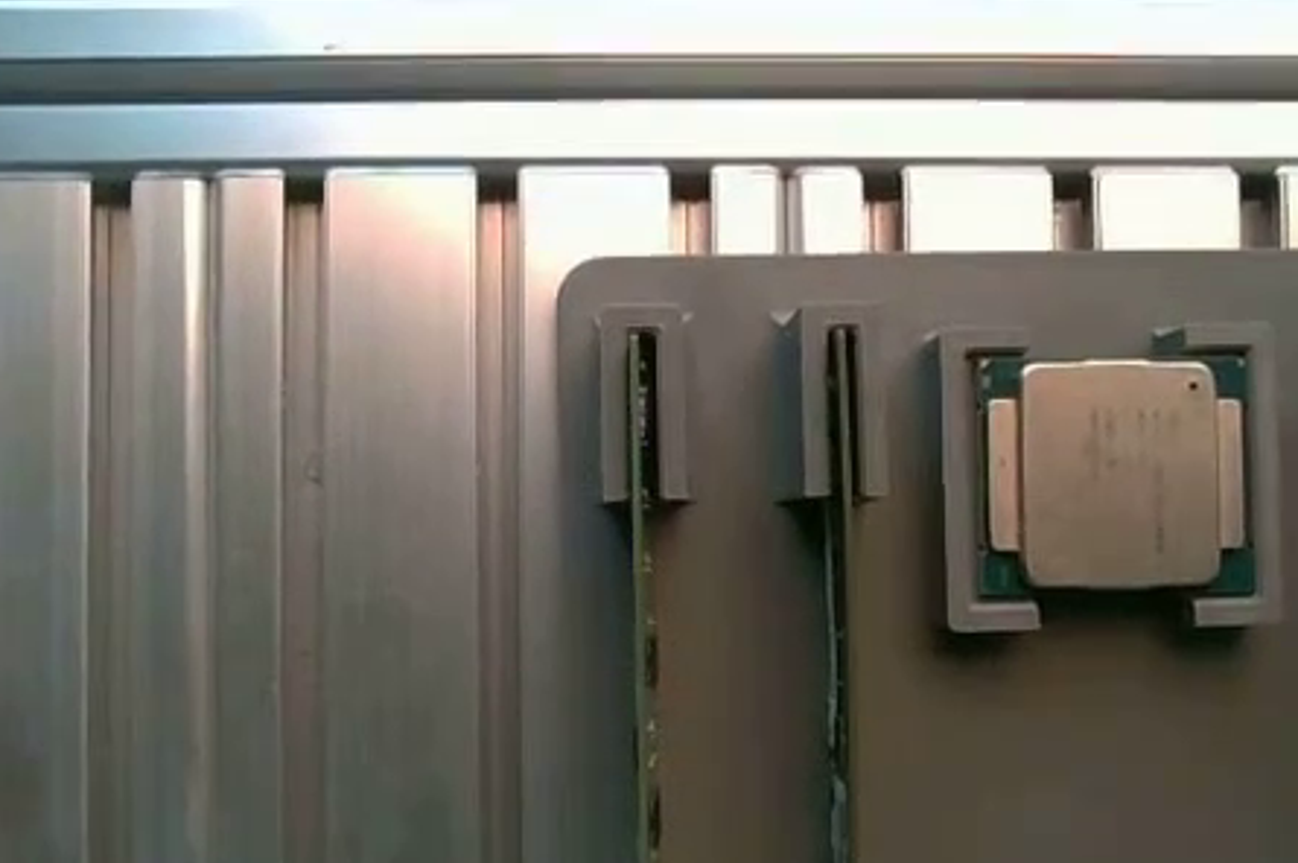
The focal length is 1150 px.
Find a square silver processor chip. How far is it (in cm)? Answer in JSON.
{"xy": [1121, 438], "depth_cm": 21.5}
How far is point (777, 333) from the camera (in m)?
0.230
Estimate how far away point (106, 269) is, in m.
0.238
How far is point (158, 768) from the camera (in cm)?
23.2
